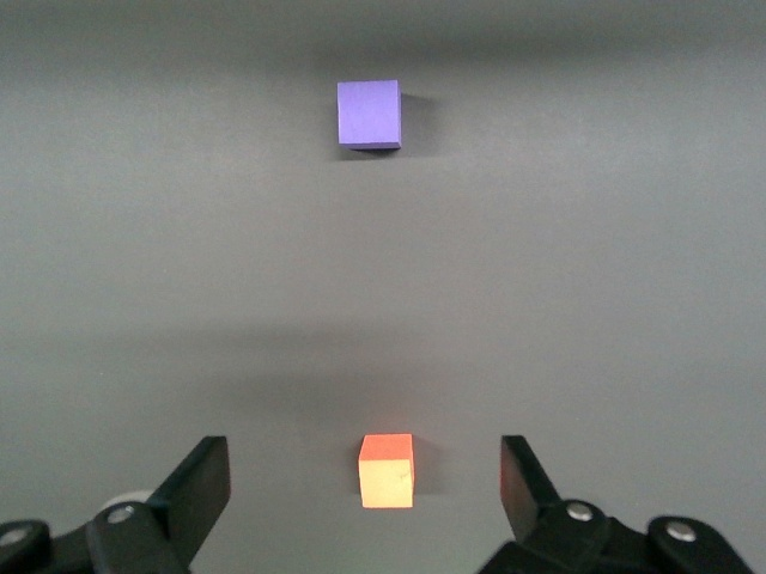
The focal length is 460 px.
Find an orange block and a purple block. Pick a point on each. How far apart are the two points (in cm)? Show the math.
Orange block: pixel (387, 463), depth ≈ 53.7 cm
Purple block: pixel (368, 104), depth ≈ 46.7 cm
Difference across the image ≈ 39.0 cm
Depth difference = 53.7 − 46.7 = 7.0 cm
Straight-line distance = √(difference across the image² + depth difference²) = √(39.0² + 7.0²) = 39.6 cm
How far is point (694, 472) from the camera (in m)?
0.57
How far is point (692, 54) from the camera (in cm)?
48.8
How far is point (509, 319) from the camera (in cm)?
55.3
